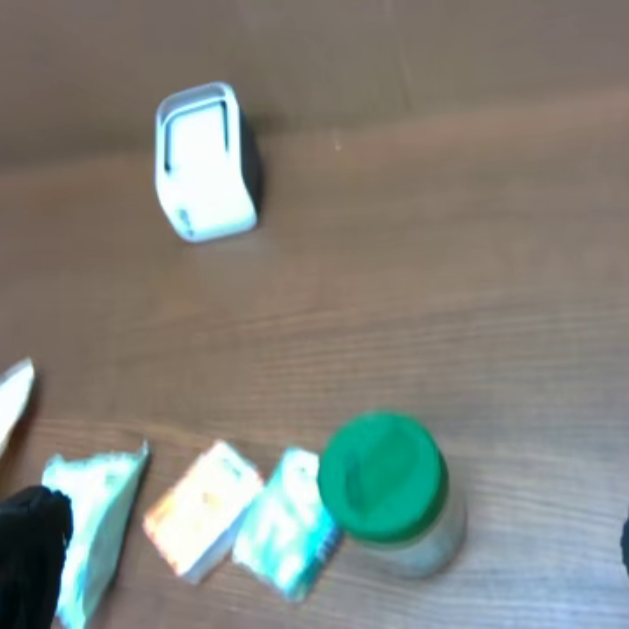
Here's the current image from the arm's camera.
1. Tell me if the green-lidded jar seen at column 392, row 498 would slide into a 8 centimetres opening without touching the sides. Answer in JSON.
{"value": true}
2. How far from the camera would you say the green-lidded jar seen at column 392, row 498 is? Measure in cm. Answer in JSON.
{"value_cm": 27.6}
